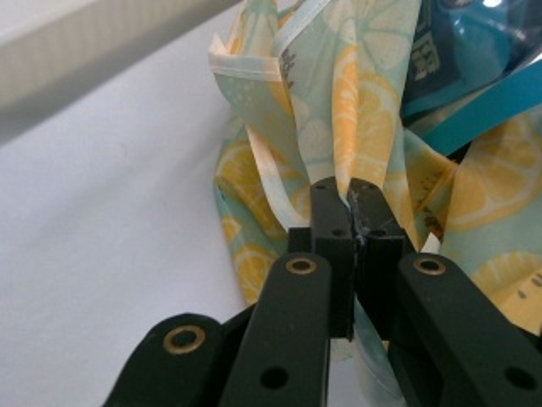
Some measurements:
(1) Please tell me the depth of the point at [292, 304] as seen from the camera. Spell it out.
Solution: six centimetres
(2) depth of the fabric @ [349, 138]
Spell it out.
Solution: eleven centimetres
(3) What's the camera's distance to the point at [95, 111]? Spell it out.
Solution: seventeen centimetres
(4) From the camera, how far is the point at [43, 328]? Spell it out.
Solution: fourteen centimetres
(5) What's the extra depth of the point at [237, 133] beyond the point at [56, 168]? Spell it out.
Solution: three centimetres
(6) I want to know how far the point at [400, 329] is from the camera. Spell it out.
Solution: seven centimetres
